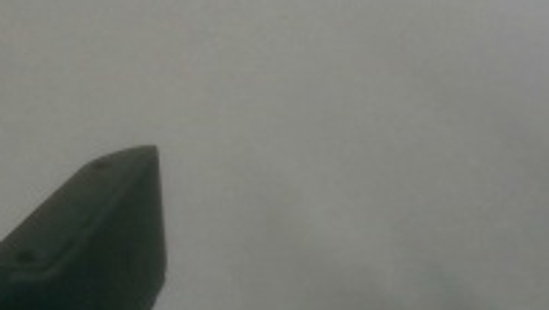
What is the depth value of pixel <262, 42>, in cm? Around 17.4 centimeters.
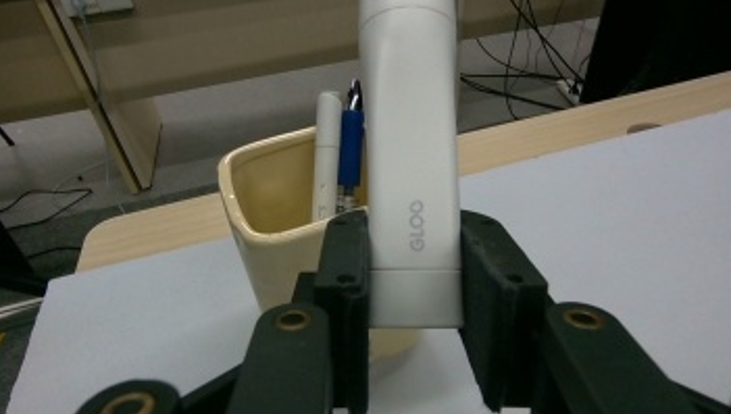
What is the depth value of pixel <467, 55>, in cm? Around 207.6 centimeters.
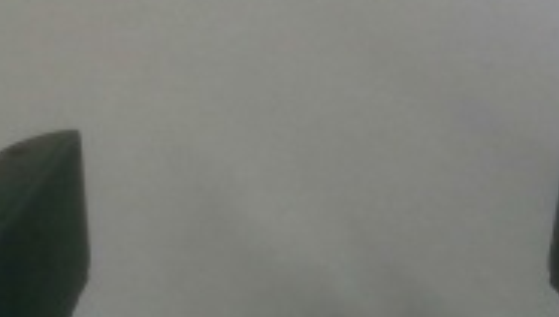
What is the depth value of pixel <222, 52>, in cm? Around 16.7 centimeters.
